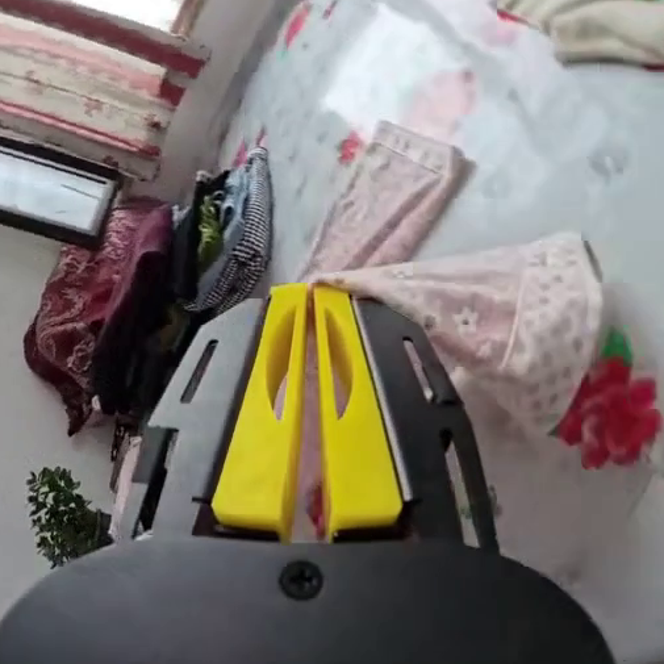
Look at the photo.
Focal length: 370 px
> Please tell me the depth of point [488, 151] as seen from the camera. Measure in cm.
33.3 cm
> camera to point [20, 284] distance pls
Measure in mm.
1590 mm
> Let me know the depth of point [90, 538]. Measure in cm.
106.2 cm
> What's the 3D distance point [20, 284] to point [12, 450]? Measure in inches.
36.5 in
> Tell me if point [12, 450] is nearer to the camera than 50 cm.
no
